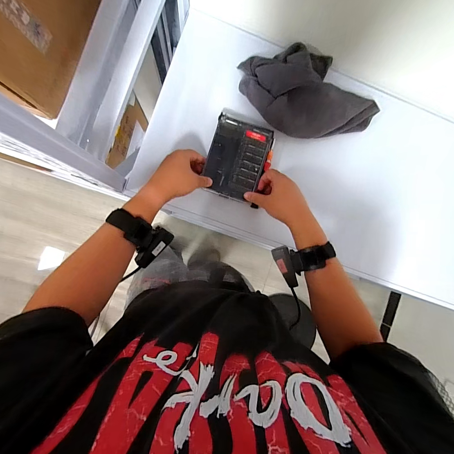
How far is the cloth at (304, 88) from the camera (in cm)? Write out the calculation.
Edge pixels: (238, 66), (379, 110)
Actual size: about 29.6 cm
Size in the image = sqrt((379 - 238)^2 + (110 - 66)^2) = 148 px
Focal length: about 250 px
Distance from the camera = focal length * actual size / size in the image = 250 * 29.6 / 148 = 50.0 cm
